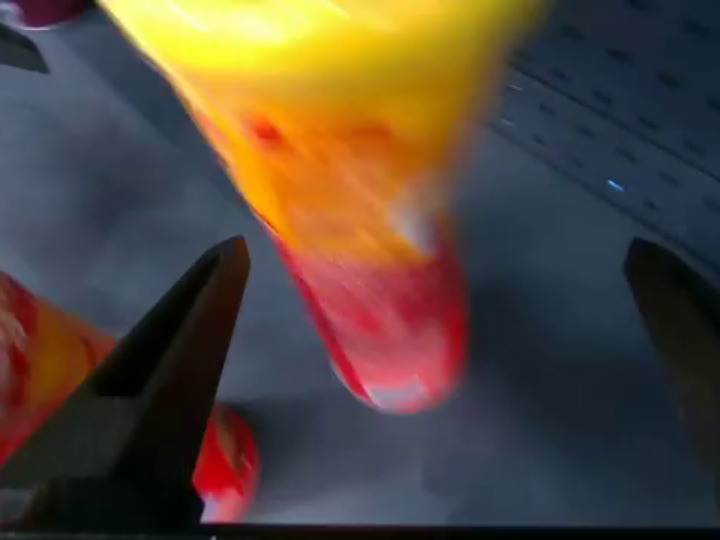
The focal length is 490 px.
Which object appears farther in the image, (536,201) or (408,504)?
(536,201)

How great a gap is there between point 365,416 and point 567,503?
0.10 metres

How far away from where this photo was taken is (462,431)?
220 millimetres

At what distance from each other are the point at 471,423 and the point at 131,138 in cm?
28.4

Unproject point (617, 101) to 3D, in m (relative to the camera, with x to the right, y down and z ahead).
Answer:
(0.129, -0.085, 0.237)

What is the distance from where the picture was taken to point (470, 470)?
0.21 metres

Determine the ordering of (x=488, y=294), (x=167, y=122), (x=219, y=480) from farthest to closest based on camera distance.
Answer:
(x=167, y=122) > (x=488, y=294) > (x=219, y=480)

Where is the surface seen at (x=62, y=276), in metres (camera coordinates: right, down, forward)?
(-0.167, 0.004, 0.289)

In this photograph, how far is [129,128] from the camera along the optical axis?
1.135ft

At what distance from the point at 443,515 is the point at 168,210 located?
228 mm

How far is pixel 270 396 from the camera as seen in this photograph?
0.782 ft

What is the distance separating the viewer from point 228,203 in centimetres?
30.3

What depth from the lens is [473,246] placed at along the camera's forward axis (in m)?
0.27

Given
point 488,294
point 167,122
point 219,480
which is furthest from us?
point 167,122

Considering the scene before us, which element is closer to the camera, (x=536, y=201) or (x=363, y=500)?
(x=363, y=500)

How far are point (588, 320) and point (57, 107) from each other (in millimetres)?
380

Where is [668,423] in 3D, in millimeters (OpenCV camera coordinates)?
(140, 70, 213)

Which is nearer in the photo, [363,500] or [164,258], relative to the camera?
[363,500]

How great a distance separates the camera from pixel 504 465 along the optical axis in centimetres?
21.1

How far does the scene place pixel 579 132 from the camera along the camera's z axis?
0.26 m

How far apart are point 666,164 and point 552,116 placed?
0.216 ft

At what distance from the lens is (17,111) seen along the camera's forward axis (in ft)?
1.21

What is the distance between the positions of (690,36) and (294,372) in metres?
0.23
